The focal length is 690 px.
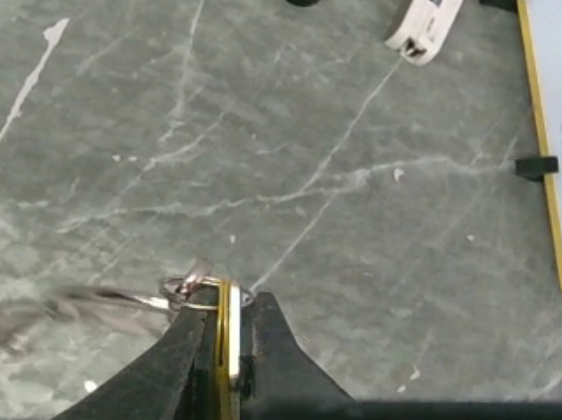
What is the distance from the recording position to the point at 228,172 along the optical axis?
1.553 ft

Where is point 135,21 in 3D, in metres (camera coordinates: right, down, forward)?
(-0.100, -0.129, 0.470)

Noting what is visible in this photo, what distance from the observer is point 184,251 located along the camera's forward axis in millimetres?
452

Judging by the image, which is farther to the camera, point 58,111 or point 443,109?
point 443,109

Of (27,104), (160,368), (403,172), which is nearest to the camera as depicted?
(160,368)

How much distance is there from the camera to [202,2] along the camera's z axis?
1.610ft

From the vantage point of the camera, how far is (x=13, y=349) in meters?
0.403

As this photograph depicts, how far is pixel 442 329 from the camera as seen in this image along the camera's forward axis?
1.671 feet

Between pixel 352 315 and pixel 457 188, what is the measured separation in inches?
5.36

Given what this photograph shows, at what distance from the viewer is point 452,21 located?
1.747 ft

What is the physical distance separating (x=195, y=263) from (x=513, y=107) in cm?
30.1

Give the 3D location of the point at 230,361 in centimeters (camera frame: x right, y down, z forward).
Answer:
(-0.8, 2.3, 10.4)

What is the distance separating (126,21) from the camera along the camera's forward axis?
0.468m

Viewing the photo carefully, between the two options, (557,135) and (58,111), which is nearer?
(58,111)

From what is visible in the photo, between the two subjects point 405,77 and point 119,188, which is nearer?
point 119,188

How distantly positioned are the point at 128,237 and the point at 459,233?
0.824 feet

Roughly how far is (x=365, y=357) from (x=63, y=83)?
276 mm

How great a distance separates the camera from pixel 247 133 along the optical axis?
0.484 metres

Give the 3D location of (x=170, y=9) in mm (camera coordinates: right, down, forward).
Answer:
(-77, -140, 481)

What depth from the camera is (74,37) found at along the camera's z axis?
453mm

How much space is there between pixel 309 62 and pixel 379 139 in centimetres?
7.8

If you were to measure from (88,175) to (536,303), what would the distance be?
35.4 cm

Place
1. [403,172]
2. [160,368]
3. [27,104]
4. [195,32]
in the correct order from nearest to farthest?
[160,368] < [27,104] < [195,32] < [403,172]
